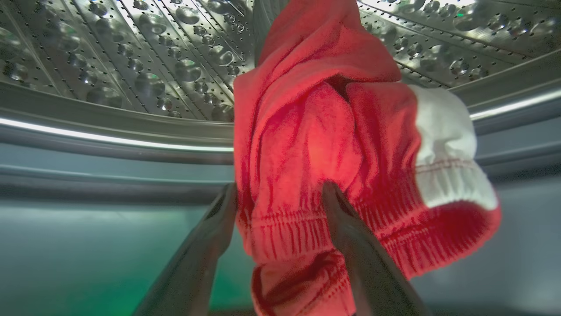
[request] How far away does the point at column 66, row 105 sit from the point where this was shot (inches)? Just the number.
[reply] 5.2
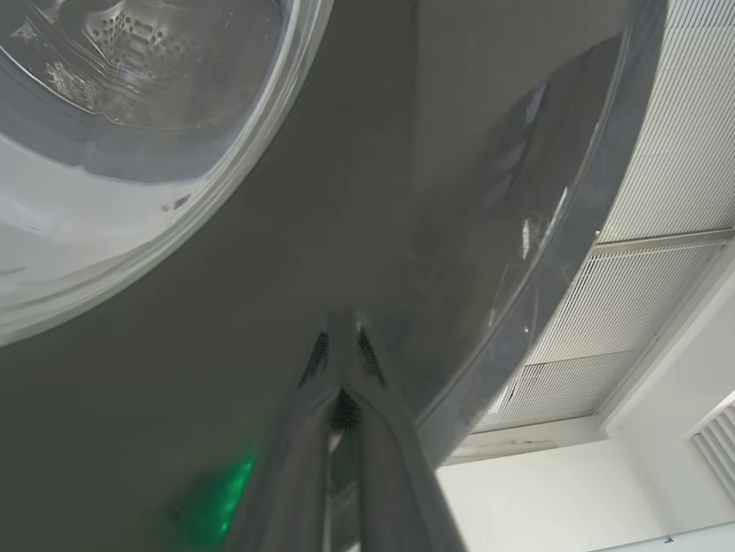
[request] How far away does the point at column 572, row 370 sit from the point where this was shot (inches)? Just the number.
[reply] 97.4
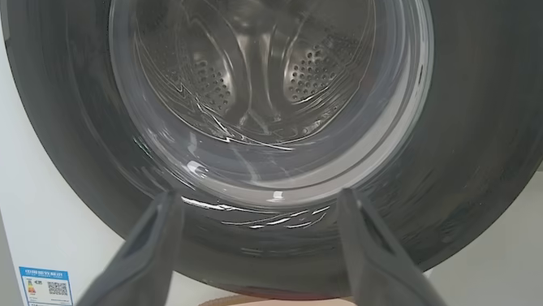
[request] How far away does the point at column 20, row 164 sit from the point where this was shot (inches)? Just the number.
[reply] 17.8
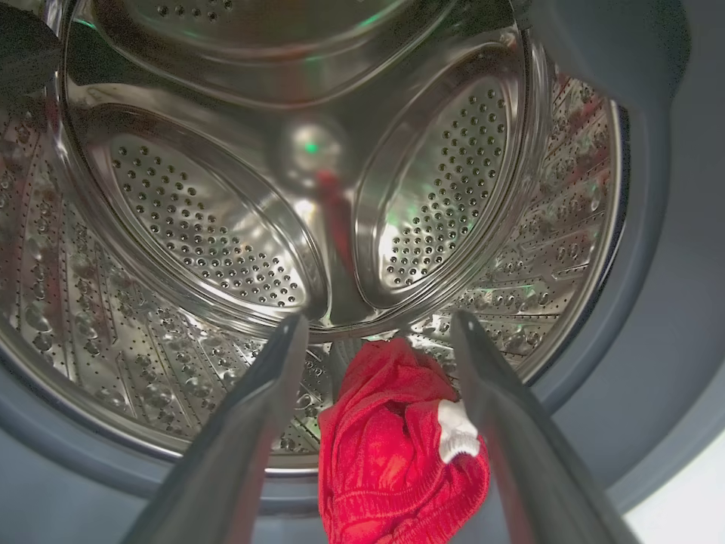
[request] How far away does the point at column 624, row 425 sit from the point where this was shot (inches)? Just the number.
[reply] 5.4
